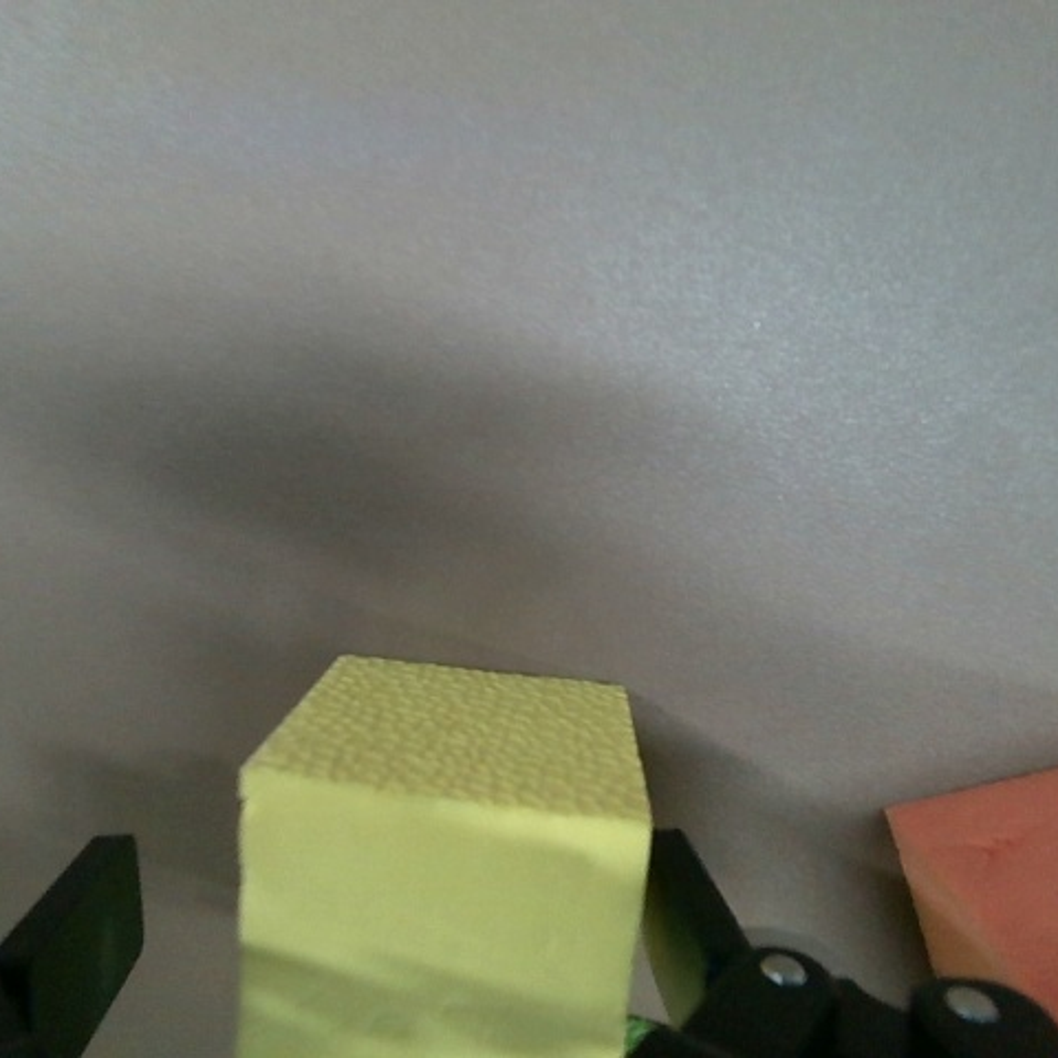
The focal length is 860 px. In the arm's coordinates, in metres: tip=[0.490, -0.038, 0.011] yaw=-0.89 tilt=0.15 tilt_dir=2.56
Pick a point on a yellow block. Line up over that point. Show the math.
Yellow block: at (444, 882)
Where the gripper would land: (392, 842)
Error right in the image: about 0.017 m
Error up in the image: about 0.022 m (measured in the arm's xy plane; from this camera angle, the point appears below the landing spot)
Image right, in the arm's axes = (cos(yaw), sin(yaw)) = (cos(-0.89), sin(-0.89)) = (0.629, -0.777)
Image up, in the arm's axes = (-sin(yaw), cos(yaw)) = (0.777, 0.629)
Move = error right * image right + error up * image up = 0.017 * (0.629, -0.777) + 0.022 * (0.777, 0.629) = (0.028, 0.001) m
New position = tip + move = (0.490, -0.038) + (0.028, 0.001) = (0.518, -0.037) m
Distance to move = sqrt(0.028^2 + 0.001^2) = 0.028 m
Lined up already (within 0.02 m)? 0.028 >= 0.02, so no
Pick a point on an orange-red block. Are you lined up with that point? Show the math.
Orange-red block: at (1039, 904)
Where the gripper would land: (392, 842)
Error right in the image: about 0.103 m
Error up in the image: about 0.009 m (measured in the arm's xy plane; from this camera angle, the point appears below the landing spot)
Image right, in the arm's axes = (cos(yaw), sin(yaw)) = (cos(-0.89), sin(-0.89)) = (0.629, -0.777)
Image up, in the arm's axes = (-sin(yaw), cos(yaw)) = (0.777, 0.629)
Move = error right * image right + error up * image up = 0.103 * (0.629, -0.777) + 0.009 * (0.777, 0.629) = (0.072, -0.074) m
New position = tip + move = (0.490, -0.038) + (0.072, -0.074) = (0.562, -0.112) m
Distance to move = sqrt(0.072^2 + (-0.074)^2) = 0.103 m
Lined up (within 0.02 m)? 0.103 >= 0.02, so no
